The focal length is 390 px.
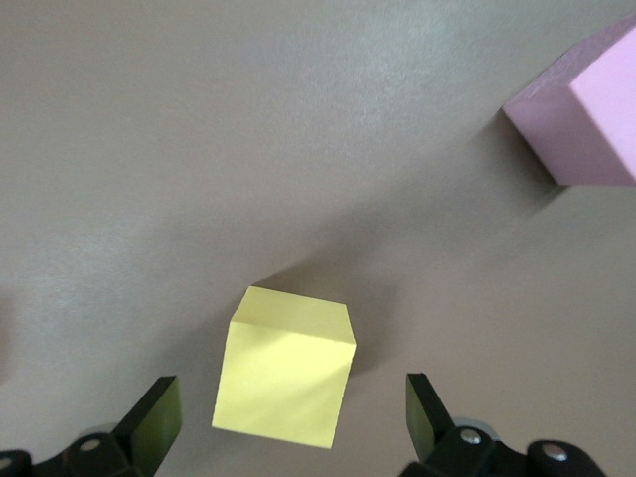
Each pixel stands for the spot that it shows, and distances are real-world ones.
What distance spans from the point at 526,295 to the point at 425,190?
0.322 ft

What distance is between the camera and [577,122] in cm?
18.2

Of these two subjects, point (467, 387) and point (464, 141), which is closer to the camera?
point (464, 141)

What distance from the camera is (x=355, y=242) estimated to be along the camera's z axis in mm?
240

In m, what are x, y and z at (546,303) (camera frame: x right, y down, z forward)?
(0.149, 0.042, 0.252)

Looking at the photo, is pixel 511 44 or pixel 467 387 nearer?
pixel 511 44

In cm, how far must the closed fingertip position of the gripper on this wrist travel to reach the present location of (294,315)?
4.2

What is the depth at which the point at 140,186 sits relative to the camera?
22.9cm

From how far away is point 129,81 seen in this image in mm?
218

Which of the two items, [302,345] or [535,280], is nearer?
[302,345]

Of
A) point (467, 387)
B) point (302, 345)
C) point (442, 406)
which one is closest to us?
point (442, 406)

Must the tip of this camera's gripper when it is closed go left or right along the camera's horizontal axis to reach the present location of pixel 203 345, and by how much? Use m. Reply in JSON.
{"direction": "left", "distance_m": 0.065}

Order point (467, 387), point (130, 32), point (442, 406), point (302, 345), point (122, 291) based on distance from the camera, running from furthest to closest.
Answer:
1. point (467, 387)
2. point (122, 291)
3. point (130, 32)
4. point (302, 345)
5. point (442, 406)

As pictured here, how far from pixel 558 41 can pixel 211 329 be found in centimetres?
27.4

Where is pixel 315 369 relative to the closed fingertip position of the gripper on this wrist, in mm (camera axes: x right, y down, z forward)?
(9, -1, 12)

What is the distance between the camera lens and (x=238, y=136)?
0.742ft

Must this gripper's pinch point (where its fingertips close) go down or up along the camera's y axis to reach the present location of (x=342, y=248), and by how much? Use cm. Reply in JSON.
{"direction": "up", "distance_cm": 5.4}

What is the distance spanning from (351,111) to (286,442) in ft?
0.731

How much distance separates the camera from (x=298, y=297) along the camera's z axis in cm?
23.9

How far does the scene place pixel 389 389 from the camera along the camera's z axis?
0.851 ft

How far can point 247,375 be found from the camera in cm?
17.5

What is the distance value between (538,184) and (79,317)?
0.987ft

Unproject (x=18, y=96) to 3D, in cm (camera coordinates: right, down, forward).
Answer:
(-17.3, -8.2, 21.8)

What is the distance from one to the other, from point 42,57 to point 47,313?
153mm

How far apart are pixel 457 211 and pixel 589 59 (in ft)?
0.324

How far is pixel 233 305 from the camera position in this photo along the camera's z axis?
245 mm

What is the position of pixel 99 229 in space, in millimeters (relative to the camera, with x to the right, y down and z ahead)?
(-135, -7, 233)
